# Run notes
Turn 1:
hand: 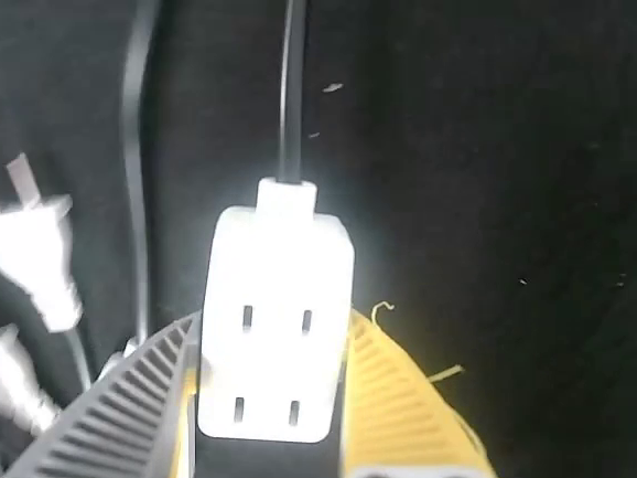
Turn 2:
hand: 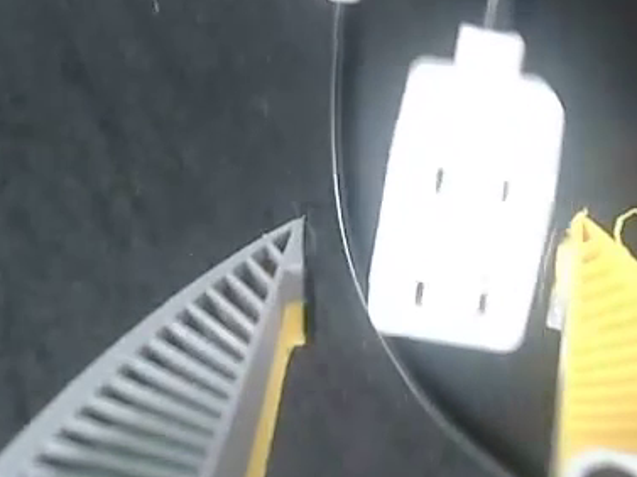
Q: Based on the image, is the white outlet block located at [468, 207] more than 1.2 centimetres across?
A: yep
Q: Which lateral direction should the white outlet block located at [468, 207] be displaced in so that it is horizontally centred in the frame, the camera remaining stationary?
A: left
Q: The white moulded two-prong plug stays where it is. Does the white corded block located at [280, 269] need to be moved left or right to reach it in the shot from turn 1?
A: left
